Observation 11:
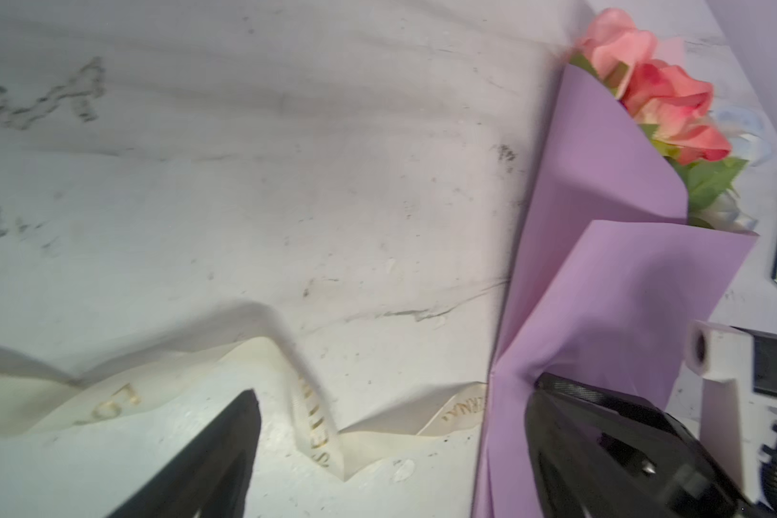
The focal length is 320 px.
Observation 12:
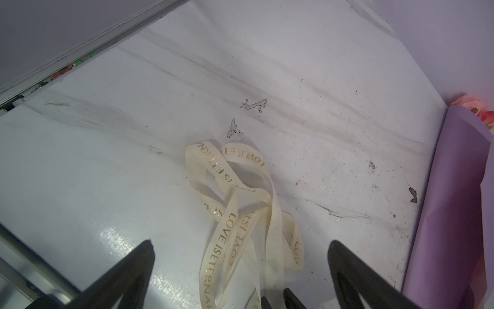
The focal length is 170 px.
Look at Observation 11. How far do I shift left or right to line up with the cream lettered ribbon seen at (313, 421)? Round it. Estimate: 5 cm left.
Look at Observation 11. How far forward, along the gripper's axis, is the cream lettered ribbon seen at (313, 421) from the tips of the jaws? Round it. About 6 cm along the axis.
